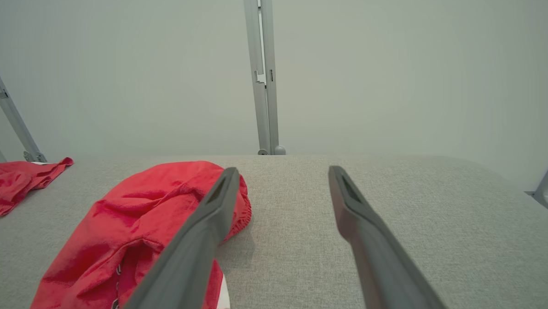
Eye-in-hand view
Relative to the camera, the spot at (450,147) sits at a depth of 732 mm.
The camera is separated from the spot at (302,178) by 393 mm.
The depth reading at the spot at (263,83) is 713 mm.
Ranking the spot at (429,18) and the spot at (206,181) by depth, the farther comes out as the spot at (429,18).
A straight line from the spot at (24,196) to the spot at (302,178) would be 497 mm long.
